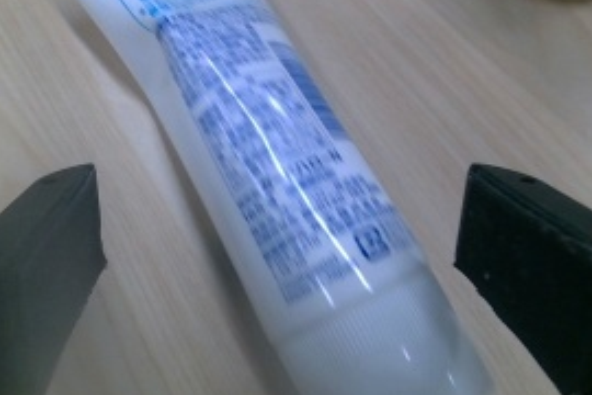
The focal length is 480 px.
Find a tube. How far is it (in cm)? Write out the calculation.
Pixel: (266, 152)
Endpoints: (209, 214), (346, 134)
Apparent span = sqrt((346 - 209)^2 + (214 - 134)^2) = 159 px
True span ≈ 3.6 cm
Depth = focal length * true span / apparent span = 480 * 3.6 / 159 = 10.9 cm
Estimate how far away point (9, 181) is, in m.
0.14
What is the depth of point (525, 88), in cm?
15.3
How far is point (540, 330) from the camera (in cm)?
7.3
